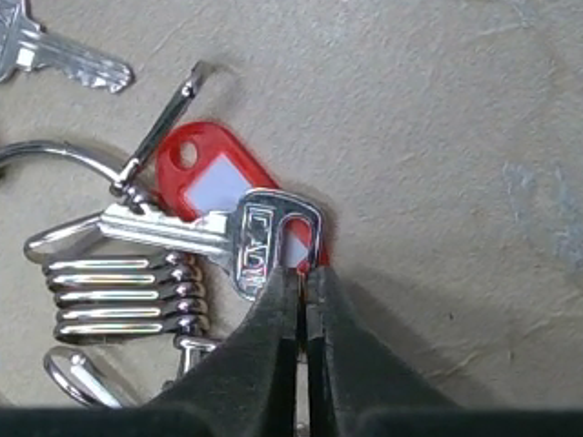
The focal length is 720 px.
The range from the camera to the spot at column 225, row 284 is 17 centimeters.
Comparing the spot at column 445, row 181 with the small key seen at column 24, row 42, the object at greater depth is the small key seen at column 24, row 42.
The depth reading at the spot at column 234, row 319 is 17 centimeters.
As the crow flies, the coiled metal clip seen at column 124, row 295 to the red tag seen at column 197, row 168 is 4 centimeters.
